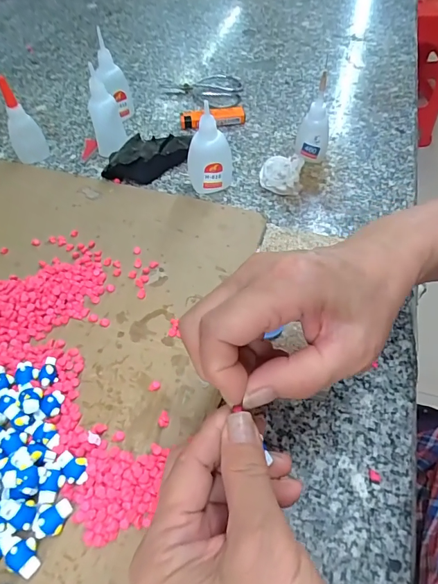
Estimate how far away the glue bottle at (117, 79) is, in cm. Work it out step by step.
Edge pixels: (97, 26), (124, 120)
Actual span: about 11.7 cm
Span in the image = sqrt((124 - 97)^2 + (120 - 26)^2) = 98 px
Focal length: about 390 px
Distance from the camera = focal length * actual span / span in the image = 390 * 11.7 / 98 = 46.6 cm
